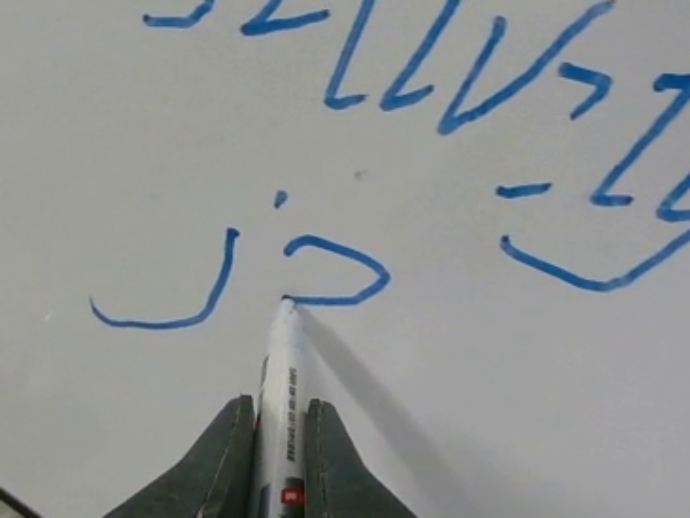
In camera coordinates, point (541, 288) has a depth of 17.1 cm.
The distance from the camera to point (171, 373) comes out to 21.6 cm.
The depth of point (205, 144) is 18.4 cm.
Looking at point (670, 337) and point (167, 329), the one further back is point (167, 329).
